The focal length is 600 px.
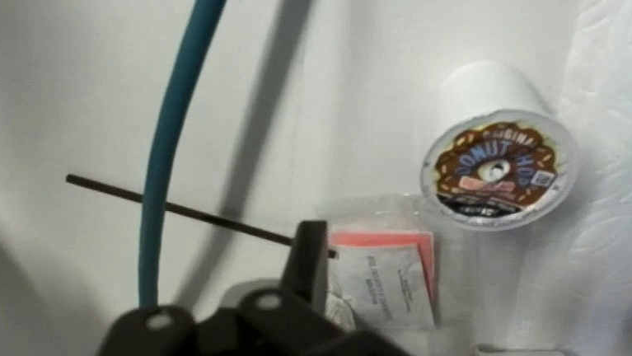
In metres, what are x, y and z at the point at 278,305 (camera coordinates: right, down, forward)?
(-0.007, 0.024, 0.114)

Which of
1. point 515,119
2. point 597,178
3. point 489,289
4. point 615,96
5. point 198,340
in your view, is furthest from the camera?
point 489,289

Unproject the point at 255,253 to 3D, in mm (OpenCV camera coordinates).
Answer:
(-28, 35, 288)

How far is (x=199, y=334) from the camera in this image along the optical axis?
4.48 inches

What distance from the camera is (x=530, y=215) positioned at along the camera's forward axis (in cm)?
20.1

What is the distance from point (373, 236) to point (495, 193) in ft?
0.27

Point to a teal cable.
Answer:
(189, 63)

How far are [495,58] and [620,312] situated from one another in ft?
0.51

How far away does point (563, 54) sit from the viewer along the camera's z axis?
0.21 m

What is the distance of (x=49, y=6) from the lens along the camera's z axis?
22.4 centimetres

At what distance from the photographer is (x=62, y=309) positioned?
329 millimetres

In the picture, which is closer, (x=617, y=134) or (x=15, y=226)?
(x=617, y=134)

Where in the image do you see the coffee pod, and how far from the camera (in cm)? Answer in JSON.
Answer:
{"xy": [498, 169], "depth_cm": 19.2}

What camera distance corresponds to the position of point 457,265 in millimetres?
278

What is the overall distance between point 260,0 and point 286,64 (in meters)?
0.03

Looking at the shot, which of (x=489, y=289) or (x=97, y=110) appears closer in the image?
(x=97, y=110)

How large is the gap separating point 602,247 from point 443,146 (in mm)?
122

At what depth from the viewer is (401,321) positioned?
0.980 ft

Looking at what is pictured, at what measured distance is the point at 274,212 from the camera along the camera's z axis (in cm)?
27.1
